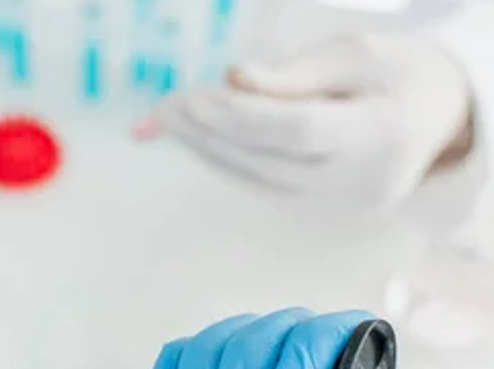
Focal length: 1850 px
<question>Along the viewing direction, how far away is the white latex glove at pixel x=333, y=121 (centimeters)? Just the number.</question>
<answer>95.8</answer>
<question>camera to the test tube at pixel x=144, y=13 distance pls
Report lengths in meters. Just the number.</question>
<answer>1.125</answer>
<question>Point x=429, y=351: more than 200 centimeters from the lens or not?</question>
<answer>No</answer>
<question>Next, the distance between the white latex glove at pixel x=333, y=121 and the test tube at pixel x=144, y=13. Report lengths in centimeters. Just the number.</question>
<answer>21.0</answer>
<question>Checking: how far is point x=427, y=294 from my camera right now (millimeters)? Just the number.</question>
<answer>1014</answer>
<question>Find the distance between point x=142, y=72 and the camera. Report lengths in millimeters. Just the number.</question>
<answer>1128</answer>
